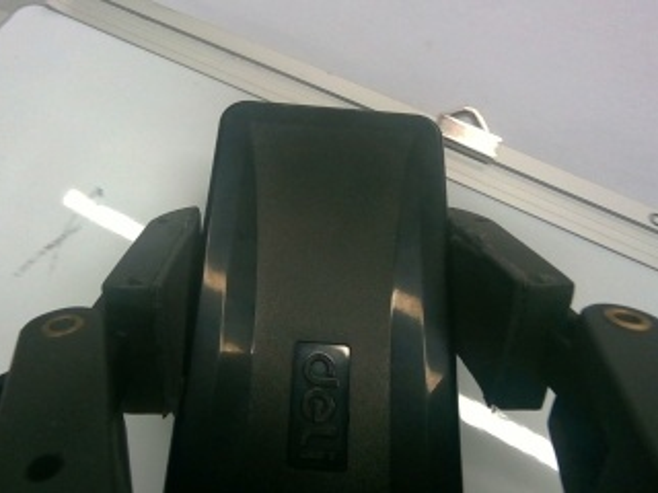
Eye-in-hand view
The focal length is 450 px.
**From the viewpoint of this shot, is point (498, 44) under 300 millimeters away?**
Yes.

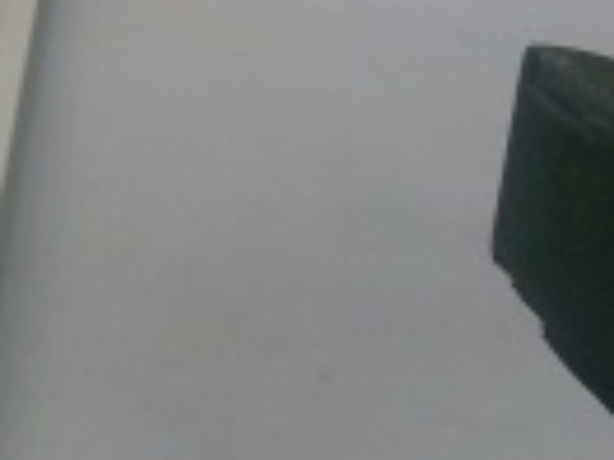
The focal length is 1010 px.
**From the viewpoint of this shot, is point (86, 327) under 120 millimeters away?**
No.

